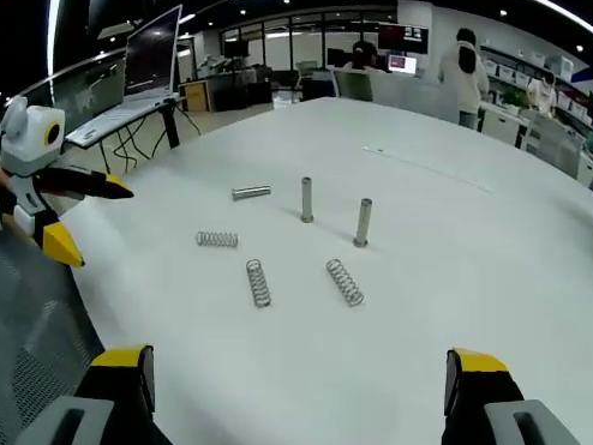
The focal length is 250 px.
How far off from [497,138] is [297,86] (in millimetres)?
3993

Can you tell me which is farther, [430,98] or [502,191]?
[430,98]

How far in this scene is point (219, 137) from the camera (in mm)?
658

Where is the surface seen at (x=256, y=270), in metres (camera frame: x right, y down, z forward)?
(-0.041, 0.049, 0.253)

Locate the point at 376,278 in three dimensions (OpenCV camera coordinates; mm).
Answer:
(81, 56, 245)

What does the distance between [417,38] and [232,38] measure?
4361 mm

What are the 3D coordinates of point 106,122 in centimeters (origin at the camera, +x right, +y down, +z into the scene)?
(-46.0, -25.5, 45.7)

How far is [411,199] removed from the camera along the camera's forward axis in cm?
36.7

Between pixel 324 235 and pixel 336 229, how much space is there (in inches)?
0.78

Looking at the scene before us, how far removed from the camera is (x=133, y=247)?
0.297 metres

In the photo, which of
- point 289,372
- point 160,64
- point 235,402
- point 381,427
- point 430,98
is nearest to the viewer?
point 381,427

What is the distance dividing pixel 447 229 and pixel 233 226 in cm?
28.9

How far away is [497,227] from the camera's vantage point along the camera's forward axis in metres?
0.308

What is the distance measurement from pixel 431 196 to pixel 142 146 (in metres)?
3.557

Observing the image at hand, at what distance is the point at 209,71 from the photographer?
4.487 meters

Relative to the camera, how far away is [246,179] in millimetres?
432

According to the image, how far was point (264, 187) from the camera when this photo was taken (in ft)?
1.255

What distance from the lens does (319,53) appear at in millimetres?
4582

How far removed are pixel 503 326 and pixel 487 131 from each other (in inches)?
115.70

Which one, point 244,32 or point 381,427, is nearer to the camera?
point 381,427

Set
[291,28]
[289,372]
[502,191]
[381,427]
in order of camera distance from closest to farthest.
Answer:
[381,427] → [289,372] → [502,191] → [291,28]

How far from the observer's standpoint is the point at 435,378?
0.154 metres

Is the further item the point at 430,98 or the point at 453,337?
the point at 430,98
